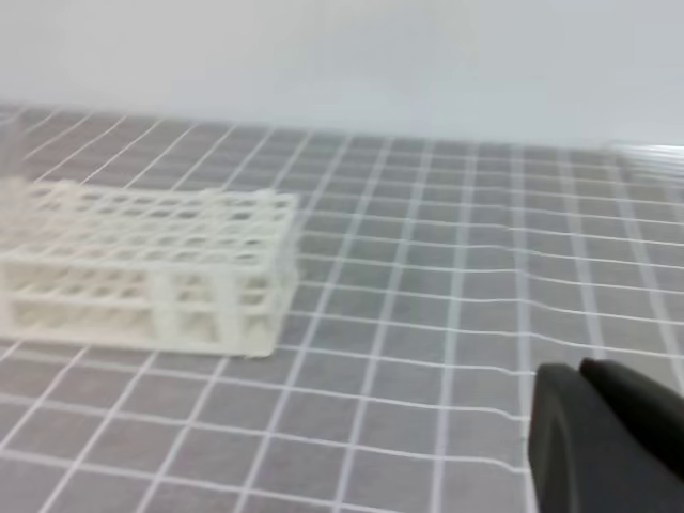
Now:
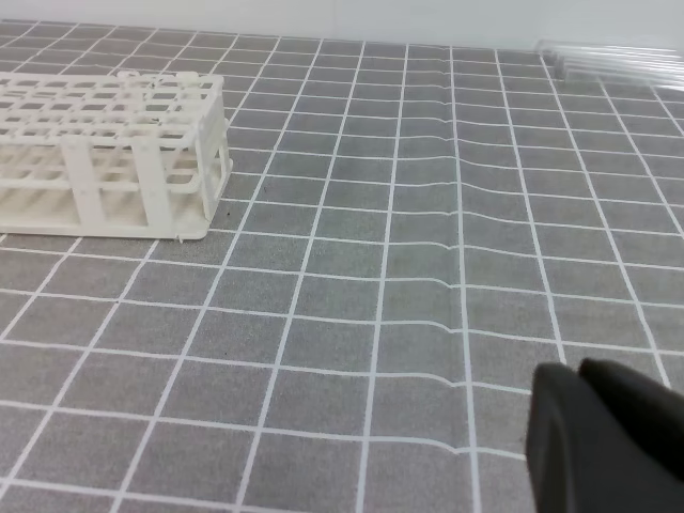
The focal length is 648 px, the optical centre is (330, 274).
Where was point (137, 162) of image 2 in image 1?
[214, 287]
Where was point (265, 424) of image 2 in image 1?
out of view
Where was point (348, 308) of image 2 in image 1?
[412, 440]
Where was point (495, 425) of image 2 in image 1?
out of view
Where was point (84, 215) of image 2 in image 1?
[161, 332]
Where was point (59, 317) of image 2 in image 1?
[132, 440]
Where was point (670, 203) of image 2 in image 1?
out of view
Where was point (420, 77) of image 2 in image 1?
[485, 179]
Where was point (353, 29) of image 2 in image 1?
[418, 127]
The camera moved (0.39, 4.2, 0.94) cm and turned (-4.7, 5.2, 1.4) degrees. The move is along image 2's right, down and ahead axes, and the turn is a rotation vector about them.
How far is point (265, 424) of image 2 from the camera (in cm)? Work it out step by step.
In image 1: out of view, so can't triangulate
Estimated depth ≈ 28.8 cm
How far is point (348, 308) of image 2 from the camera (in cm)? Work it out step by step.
In image 1: (412, 440)
Lens distortion: small
Corrected for the turn = (412, 440) rotated by (4.7, -5.2, -1.4) degrees = (355, 382)
Shift in y = 382 − 308 = 74 px
Pixels from centre = 382 − 274 = 108 px
Depth = (focal length × move down − pixels from centre × move ahead) ÷ shift = (648 × 4.2 − 108 × 0.94) ÷ 74 = (2721.6 − 101.52) ÷ 74 = 2620.08 ÷ 74 = 35.4 cm
